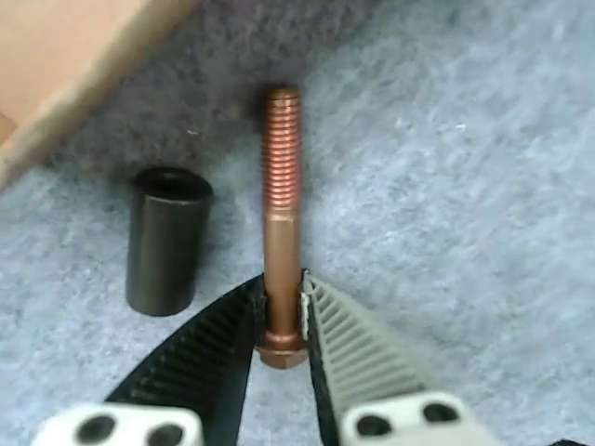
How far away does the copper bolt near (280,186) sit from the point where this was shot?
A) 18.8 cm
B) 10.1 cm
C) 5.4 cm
B
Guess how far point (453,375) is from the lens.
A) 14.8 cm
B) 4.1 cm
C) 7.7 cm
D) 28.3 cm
A
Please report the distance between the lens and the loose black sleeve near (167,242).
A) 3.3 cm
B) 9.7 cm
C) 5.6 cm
B
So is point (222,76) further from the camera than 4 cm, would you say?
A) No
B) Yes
B
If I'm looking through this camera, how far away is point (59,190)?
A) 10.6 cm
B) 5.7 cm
A
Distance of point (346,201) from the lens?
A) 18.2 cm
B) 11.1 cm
B
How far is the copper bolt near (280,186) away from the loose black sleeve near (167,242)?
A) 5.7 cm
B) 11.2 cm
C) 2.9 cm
C
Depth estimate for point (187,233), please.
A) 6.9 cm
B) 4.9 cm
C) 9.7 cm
C
